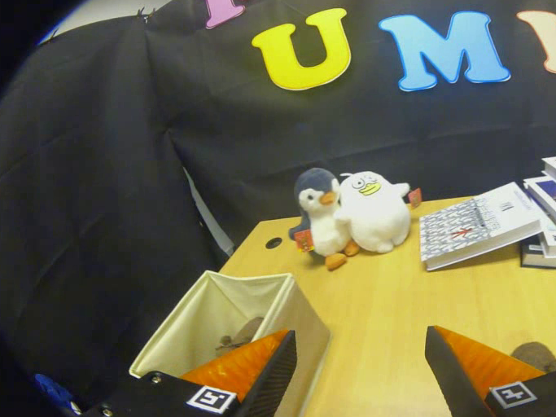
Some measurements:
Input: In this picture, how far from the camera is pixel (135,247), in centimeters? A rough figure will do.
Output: roughly 91 centimeters
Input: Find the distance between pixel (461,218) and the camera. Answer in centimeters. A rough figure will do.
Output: roughly 44 centimeters
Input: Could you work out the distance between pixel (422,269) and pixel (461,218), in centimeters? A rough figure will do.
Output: roughly 15 centimeters
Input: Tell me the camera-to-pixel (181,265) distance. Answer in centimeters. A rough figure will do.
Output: roughly 105 centimeters
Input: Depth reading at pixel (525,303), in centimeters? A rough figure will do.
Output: roughly 25 centimeters
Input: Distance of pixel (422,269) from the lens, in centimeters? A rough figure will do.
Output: roughly 44 centimeters
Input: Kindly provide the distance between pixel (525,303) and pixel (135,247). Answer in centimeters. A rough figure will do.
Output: roughly 114 centimeters
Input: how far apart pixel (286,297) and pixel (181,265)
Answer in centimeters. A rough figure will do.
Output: roughly 85 centimeters
